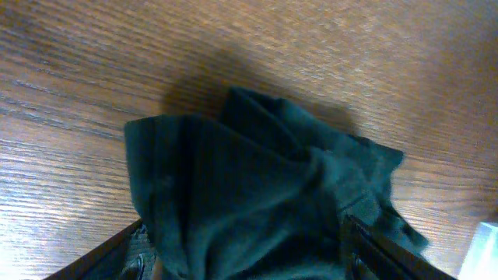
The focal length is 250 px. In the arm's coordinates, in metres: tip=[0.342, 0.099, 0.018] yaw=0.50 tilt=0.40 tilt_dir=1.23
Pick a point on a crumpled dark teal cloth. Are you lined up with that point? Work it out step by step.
Crumpled dark teal cloth: at (257, 179)
Where the gripper would land: (246, 229)
Offset right in the picture ≈ 0.003 m
Offset up in the picture ≈ 0.021 m
Picture right, in the arm's axes = (cos(yaw), sin(yaw)) = (cos(0.50), sin(0.50)) = (0.878, 0.479)
Picture up, in the arm's axes = (-sin(yaw), cos(yaw)) = (-0.479, 0.878)
Move = offset right * picture right + offset up * picture up = 0.003 * (0.878, 0.479) + 0.021 * (-0.479, 0.878) = (-0.007, 0.020) m
Target = tip + move = (0.342, 0.099) + (-0.007, 0.020) = (0.335, 0.119) m
Length of the move = sqrt((-0.007)^2 + 0.020^2) = 0.021 m
Lined up (within 0.02 m)? 0.021 >= 0.02, so no
